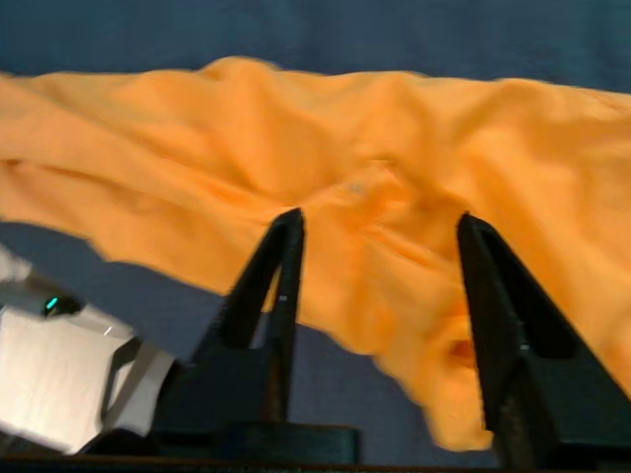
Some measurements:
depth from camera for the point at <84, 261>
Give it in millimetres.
338 mm
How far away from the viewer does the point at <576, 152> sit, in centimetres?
16.6 cm
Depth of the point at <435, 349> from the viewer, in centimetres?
16.9 cm
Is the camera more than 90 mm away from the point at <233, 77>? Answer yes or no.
Yes
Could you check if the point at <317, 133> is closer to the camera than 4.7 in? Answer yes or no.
No
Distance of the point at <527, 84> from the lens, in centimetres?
17.3 cm
